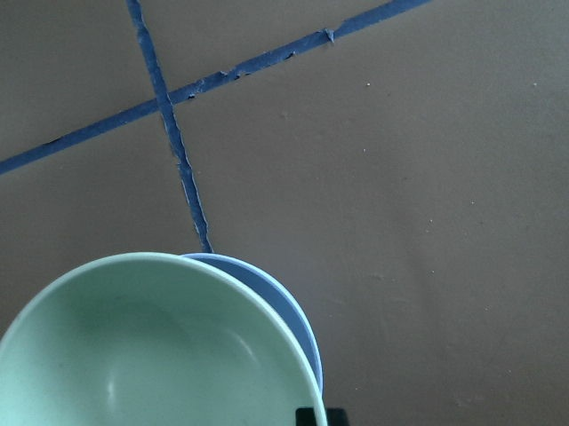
Q: Tell me the distance between the camera and pixel [87, 182].
A: Its depth is about 31.5 centimeters.
Q: Pixel [147, 374] to pixel [128, 396], how far?
A: It comes to 1.3 centimeters.
Q: How much distance separates the camera from pixel [58, 98]?
A: I'd estimate 32.0 centimeters.
Q: How much is the distance from pixel [87, 182] to pixel [196, 80]?
A: I'd say 11.5 centimeters.
Q: Tell me the distance between the camera and pixel [147, 374].
A: 19.3 centimeters from the camera.
Q: Which of the two, pixel [402, 309] or pixel [128, 396], is further from the camera?
A: Pixel [402, 309] is farther.
